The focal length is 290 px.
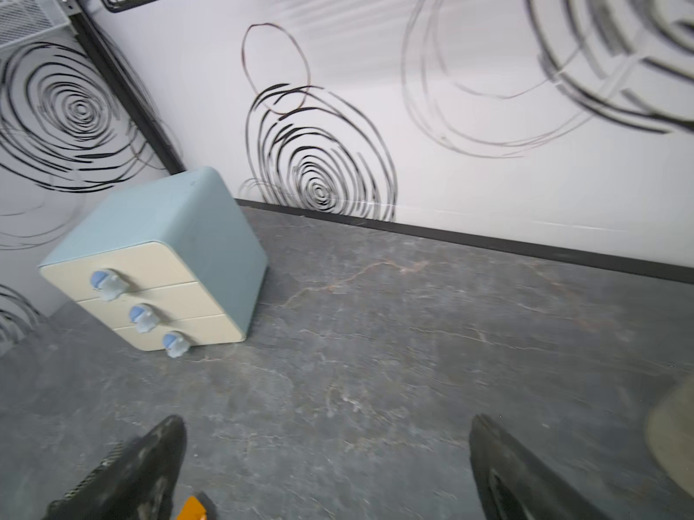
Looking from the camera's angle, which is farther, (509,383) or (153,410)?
(153,410)

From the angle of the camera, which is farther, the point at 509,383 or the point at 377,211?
the point at 377,211

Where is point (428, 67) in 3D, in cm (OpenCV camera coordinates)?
(9.0, -20.1, 33.2)

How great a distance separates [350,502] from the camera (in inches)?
9.07

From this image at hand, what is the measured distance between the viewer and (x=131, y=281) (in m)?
0.289

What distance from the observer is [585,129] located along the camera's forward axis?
0.985ft

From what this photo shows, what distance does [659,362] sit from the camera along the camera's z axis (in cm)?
24.7

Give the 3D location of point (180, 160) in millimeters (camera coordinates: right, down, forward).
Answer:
(-424, -237, 710)

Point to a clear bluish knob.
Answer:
(144, 314)

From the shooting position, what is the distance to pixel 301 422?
11.00 inches

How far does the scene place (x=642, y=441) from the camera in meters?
0.217

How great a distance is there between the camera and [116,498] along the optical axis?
6.1 cm

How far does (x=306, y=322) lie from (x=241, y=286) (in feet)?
0.306

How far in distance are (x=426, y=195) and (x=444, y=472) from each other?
0.313 metres

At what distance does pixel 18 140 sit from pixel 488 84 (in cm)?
77.7

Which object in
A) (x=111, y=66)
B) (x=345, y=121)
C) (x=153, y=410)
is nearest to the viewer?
(x=153, y=410)

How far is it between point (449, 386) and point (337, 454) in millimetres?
114

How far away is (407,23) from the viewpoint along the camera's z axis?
1.031 ft
